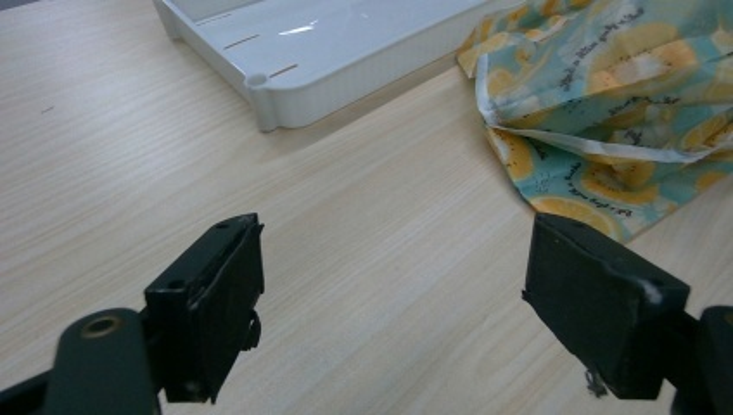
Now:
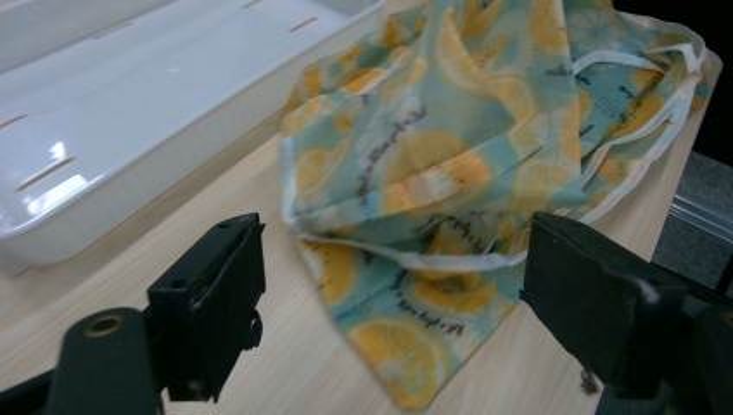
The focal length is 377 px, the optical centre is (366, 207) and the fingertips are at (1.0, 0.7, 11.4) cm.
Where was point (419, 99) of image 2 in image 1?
[635, 5]
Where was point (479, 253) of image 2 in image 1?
[658, 147]
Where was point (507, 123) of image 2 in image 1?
[713, 26]
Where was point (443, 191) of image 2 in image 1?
[651, 71]
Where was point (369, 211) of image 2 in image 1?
[572, 94]
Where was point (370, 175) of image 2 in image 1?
[577, 67]
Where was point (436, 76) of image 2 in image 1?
out of view
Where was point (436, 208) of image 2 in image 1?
[639, 88]
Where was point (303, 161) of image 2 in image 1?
[492, 75]
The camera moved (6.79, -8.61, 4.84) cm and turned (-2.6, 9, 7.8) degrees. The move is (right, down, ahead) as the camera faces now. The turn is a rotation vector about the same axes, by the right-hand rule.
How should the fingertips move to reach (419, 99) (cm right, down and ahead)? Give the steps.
Match in image 1: (635, 5)
Lens distortion: small
Corrected for the turn = (635, 5) rotated by (2.6, -9, -7.8) degrees = (532, -28)
Disparity in y = -28 - 99 = -127 px
Pixels from centre = -28 - 207 = -235 px
Depth = (focal length * move down - pixels from centre * move ahead) / disparity = (377 * (-8.61) - (-235) * 4.84) / (-127) = (-3245.97 - (-1137.4)) / (-127) = -2108.57 / (-127) = 16.6 cm
Right of the camera = (x - centre x) * depth / focal length = (419 - 366) * 16.6 / 377 = 2.3 cm
Down from the camera = (y - centre y) * depth / focal length = (99 - 207) * 16.6 / 377 = -4.8 cm
From the fingertips = (right, down, depth) - fingertips = (2.3, -4.8, 16.6) - (1.0, 0.7, 11.4) = (1.3, -5.5, 5.2) cm
Between the fingers? no
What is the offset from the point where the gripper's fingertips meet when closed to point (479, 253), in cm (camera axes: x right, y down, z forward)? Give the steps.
Match in image 1: (658, 147)
Lens distortion: small
Corrected for the turn = (658, 147) rotated by (2.6, -9, -7.8) degrees = (565, 104)
Disparity in y = 104 - 253 = -149 px
Pixels from centre = 104 - 207 = -103 px
Depth = (focal length * move down - pixels from centre * move ahead) / disparity = (377 * (-8.61) - (-103) * 4.84) / (-149) = (-3245.97 - (-498.52)) / (-149) = -2747.45 / (-149) = 18.4 cm
Right of the camera = (x - centre x) * depth / focal length = (479 - 366) * 18.4 / 377 = 5.5 cm
Down from the camera = (y - centre y) * depth / focal length = (253 - 207) * 18.4 / 377 = 2.2 cm
From the fingertips = (right, down, depth) - fingertips = (5.5, 2.2, 18.4) - (1.0, 0.7, 11.4) = (4.5, 1.5, 7.0) cm
Between the fingers? no
